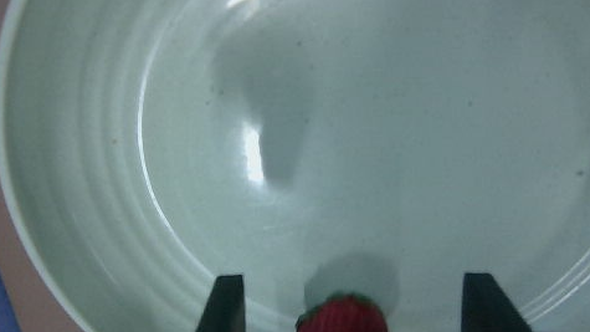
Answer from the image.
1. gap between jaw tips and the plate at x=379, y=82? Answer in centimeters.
6.1 centimeters, roughly.
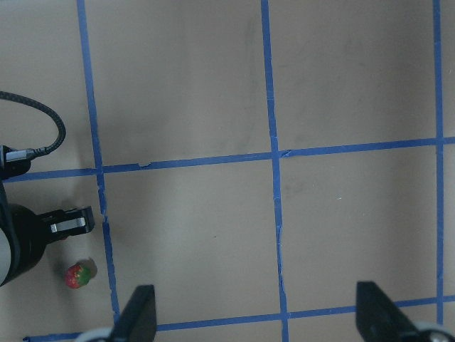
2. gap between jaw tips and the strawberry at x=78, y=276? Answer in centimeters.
36.2 centimeters, roughly.
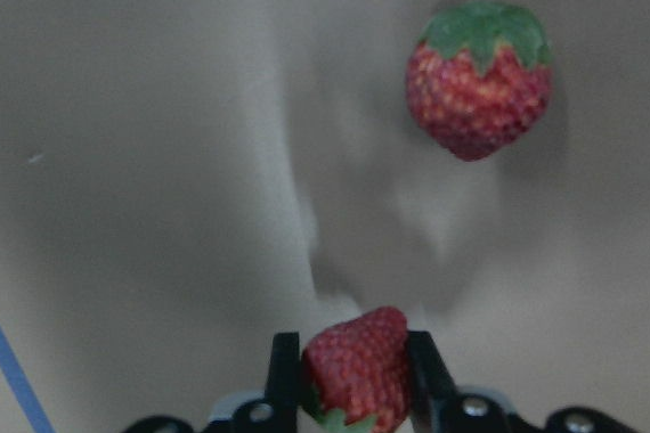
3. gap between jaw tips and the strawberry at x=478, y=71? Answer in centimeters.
9.8 centimeters, roughly.
